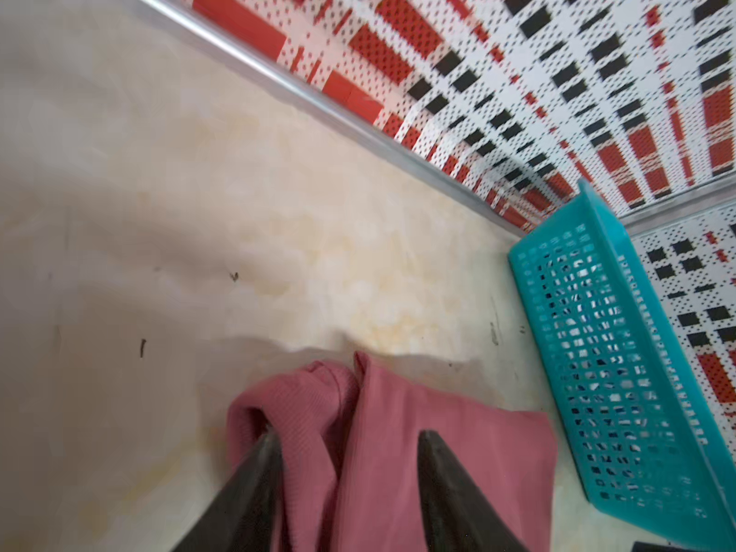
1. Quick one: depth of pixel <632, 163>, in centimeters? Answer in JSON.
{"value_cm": 48.2}
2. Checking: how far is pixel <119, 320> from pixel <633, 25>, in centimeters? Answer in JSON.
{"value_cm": 44.0}
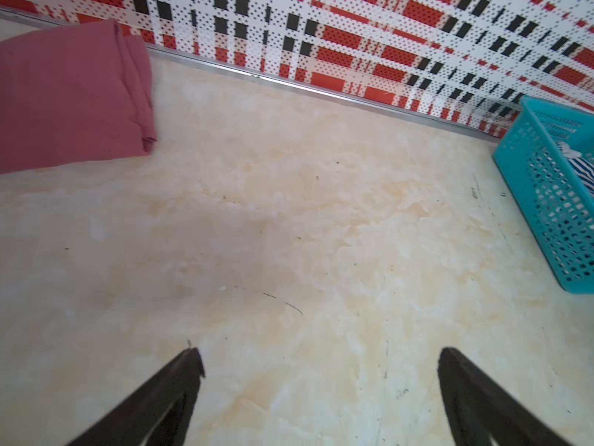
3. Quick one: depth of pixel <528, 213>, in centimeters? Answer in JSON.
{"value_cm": 41.9}
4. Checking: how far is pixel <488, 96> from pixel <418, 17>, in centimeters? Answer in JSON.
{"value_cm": 24.7}
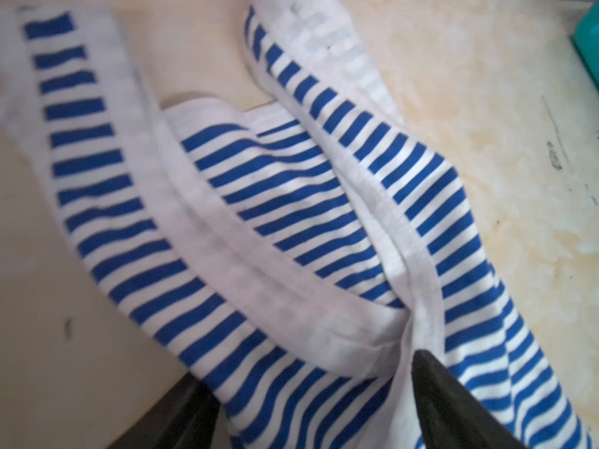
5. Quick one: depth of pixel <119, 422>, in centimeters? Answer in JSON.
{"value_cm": 8.8}
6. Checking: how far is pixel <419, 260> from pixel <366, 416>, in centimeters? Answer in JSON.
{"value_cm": 6.3}
